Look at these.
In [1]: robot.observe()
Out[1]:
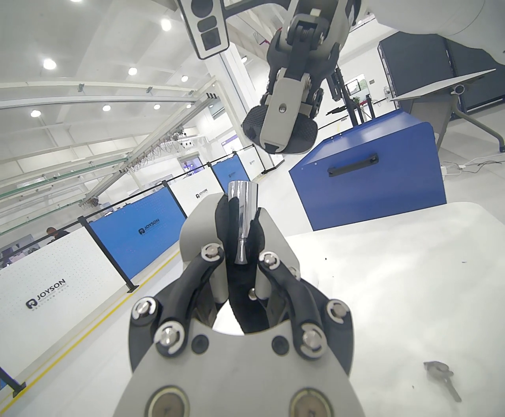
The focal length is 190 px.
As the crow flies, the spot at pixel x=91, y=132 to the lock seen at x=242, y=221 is 680 centimeters.
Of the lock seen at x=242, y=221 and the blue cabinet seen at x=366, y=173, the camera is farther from the blue cabinet.
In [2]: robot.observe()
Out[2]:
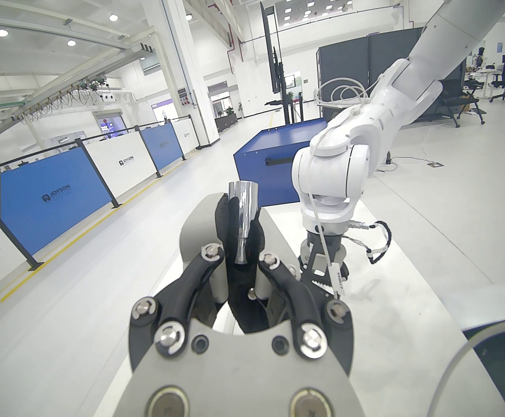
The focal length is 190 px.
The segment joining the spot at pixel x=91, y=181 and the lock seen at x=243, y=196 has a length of 383 centimeters.
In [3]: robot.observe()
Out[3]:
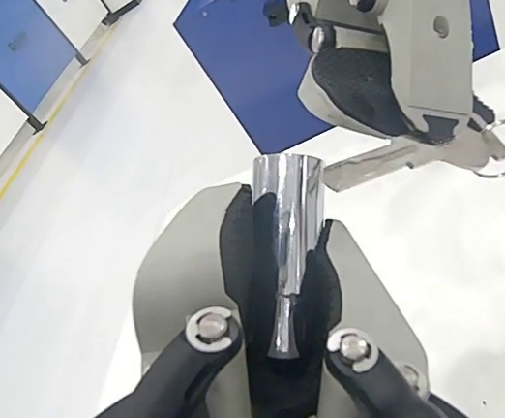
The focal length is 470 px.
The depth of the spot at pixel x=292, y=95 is 73 centimeters.
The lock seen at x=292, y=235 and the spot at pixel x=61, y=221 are 279 centimeters apart.
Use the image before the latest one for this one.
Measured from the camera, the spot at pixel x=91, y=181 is 301 centimeters away.
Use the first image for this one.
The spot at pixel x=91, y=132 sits 500 centimeters from the camera.
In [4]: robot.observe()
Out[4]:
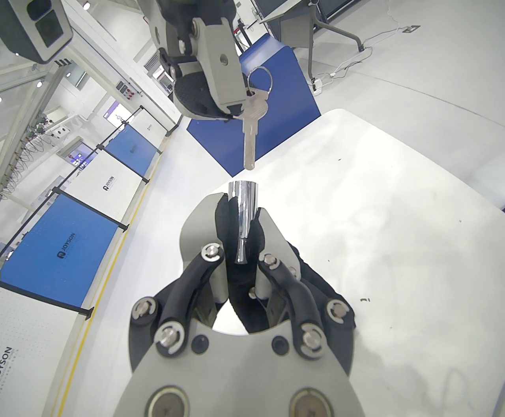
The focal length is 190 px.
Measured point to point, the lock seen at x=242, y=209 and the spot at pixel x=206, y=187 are 221 centimeters apart.
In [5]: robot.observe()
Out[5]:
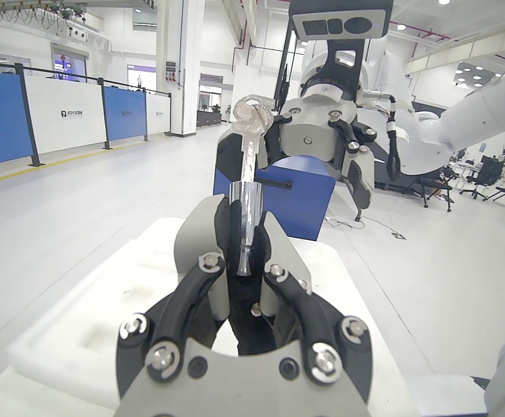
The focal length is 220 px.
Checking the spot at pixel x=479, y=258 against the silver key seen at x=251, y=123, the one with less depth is the silver key seen at x=251, y=123.
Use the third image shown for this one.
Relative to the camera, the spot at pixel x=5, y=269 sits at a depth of 262 centimeters.
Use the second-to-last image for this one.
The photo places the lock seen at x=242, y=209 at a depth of 11 centimeters.
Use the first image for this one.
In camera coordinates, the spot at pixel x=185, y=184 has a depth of 409 centimeters.
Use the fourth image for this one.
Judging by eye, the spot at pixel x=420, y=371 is 18 centimeters from the camera.
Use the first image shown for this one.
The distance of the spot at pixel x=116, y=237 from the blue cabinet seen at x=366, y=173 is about 316 centimeters.
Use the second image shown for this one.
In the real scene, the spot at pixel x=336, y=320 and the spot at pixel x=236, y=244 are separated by 6 centimeters, point to point.
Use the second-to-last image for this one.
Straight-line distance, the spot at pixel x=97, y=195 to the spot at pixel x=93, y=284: 160 centimeters.
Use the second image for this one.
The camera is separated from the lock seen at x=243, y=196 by 11 centimeters.
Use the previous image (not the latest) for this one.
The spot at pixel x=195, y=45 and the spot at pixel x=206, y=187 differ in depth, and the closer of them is the spot at pixel x=195, y=45.
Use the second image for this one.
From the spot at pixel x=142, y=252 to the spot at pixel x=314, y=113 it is 529 centimeters.
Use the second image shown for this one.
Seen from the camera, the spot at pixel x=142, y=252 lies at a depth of 184 centimeters.
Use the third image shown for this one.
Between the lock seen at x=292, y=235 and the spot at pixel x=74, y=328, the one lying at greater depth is the spot at pixel x=74, y=328.
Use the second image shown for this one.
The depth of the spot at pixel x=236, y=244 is 11 centimeters.
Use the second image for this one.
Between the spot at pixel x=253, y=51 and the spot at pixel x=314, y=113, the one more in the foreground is the spot at pixel x=314, y=113.
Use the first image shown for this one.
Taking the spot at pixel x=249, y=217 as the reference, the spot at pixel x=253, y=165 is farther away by 610 centimeters.
